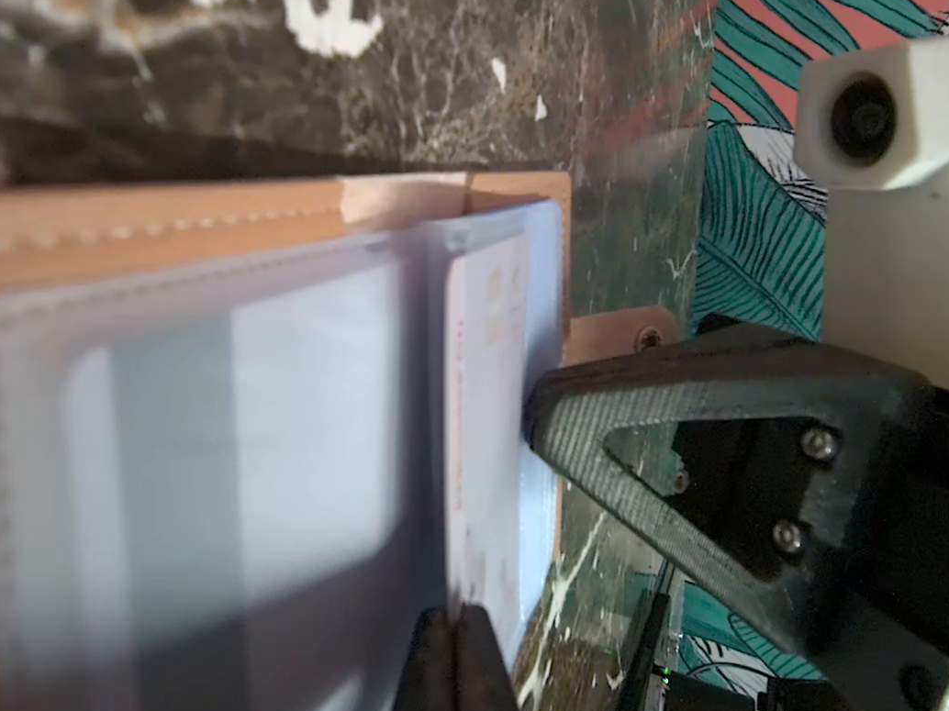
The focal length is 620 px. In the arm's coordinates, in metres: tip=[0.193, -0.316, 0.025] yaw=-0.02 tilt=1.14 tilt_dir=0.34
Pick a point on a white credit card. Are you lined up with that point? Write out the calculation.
White credit card: pixel (488, 276)
Where the gripper would land, going straight down: (363, 617)
Offset right in the picture: about 0.025 m
Offset up in the picture: about 0.051 m
Picture right, in the arm's axes = (cos(yaw), sin(yaw)) = (cos(-0.02), sin(-0.02)) = (1.000, -0.020)
Picture up, in the arm's axes = (-sin(yaw), cos(yaw)) = (0.020, 1.000)
Move = offset right * picture right + offset up * picture up = 0.025 * (1.000, -0.020) + 0.051 * (0.020, 1.000) = (0.026, 0.050) m
Target = tip + move = (0.193, -0.316) + (0.026, 0.050) = (0.219, -0.266) m
Length of the move = sqrt(0.026^2 + 0.050^2) = 0.056 m
Lined up (within 0.02 m)? 0.056 >= 0.02, so no
